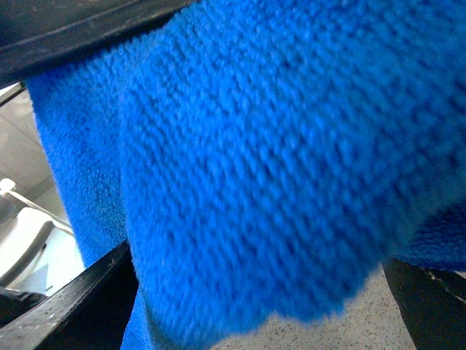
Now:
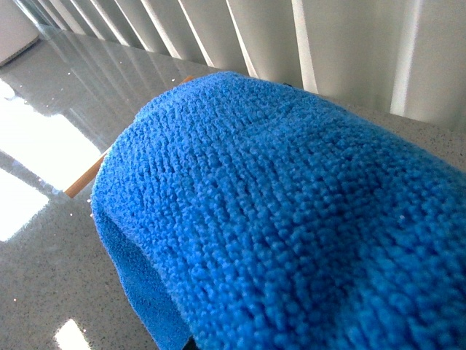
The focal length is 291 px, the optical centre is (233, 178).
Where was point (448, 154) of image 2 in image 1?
out of view
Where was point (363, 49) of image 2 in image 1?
out of view
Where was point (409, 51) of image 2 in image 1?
out of view
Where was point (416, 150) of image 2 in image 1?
out of view
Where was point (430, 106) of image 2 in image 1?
out of view
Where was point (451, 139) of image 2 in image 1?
out of view
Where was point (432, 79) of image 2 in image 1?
out of view
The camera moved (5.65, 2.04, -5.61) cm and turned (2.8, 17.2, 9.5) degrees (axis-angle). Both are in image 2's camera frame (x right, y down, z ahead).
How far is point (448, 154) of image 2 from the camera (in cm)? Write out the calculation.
Same point in image 1: out of view, so can't triangulate
Depth by eye: about 37.9 cm
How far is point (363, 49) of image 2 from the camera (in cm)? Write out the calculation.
Same point in image 1: out of view, so can't triangulate
Depth by eye: about 43.9 cm
